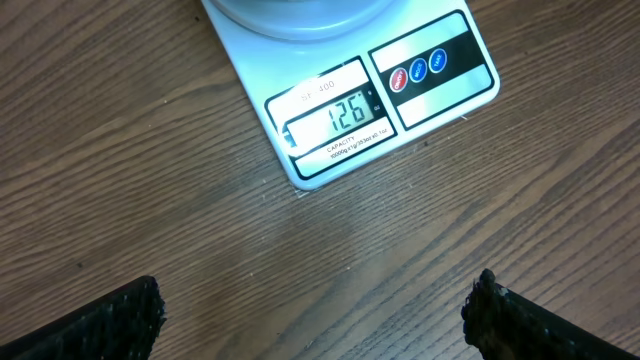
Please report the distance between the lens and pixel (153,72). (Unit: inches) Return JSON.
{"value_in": 8.7}

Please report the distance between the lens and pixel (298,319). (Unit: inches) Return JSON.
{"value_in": 8.3}

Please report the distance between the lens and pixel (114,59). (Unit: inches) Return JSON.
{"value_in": 8.7}

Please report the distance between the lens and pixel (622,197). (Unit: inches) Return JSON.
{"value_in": 8.7}

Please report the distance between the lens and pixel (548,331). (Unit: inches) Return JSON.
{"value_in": 2.6}

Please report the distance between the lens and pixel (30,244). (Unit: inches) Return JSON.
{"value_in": 8.3}

